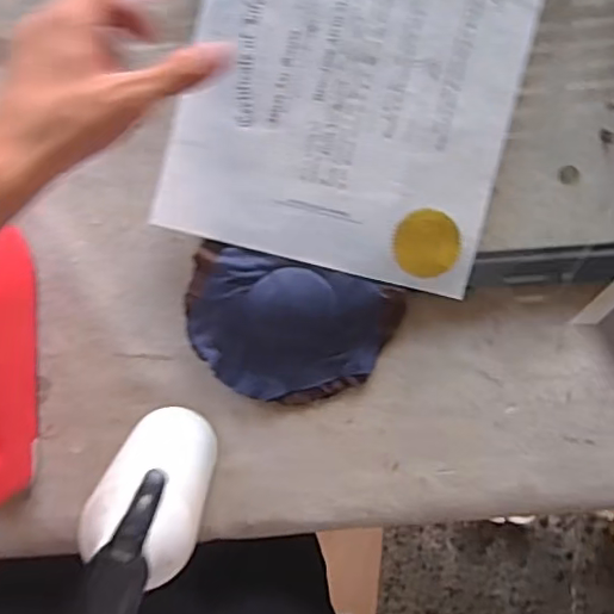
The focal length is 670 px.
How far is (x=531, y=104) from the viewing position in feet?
1.67

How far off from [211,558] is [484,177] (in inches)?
15.40

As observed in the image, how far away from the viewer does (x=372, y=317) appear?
20.18 inches

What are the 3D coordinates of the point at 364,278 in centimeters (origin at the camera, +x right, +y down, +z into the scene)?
(4.3, -2.3, 50.8)

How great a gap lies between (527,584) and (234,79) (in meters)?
1.25

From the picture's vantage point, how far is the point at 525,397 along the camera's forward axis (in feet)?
1.80

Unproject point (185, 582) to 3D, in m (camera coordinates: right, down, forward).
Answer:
(-0.099, 0.222, 0.571)

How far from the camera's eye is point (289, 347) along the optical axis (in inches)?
20.36

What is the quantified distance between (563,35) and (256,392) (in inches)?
14.41

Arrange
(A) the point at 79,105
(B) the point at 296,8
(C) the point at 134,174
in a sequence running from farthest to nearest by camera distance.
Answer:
(C) the point at 134,174 → (B) the point at 296,8 → (A) the point at 79,105

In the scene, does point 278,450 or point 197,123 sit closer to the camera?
point 197,123

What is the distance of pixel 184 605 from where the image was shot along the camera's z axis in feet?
1.81

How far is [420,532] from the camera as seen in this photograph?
1.35m

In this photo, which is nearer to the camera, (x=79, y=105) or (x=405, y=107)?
(x=79, y=105)

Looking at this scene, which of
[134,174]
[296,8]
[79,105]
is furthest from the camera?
[134,174]

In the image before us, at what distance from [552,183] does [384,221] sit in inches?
5.55

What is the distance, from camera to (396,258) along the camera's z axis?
1.642ft

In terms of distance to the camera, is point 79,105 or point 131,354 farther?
point 131,354

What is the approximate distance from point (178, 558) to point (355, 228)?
0.25m

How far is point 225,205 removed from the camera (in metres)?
0.49

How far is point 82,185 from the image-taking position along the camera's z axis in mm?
509

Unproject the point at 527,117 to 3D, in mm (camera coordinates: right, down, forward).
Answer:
(171, -147, 510)

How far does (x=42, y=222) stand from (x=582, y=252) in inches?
16.39
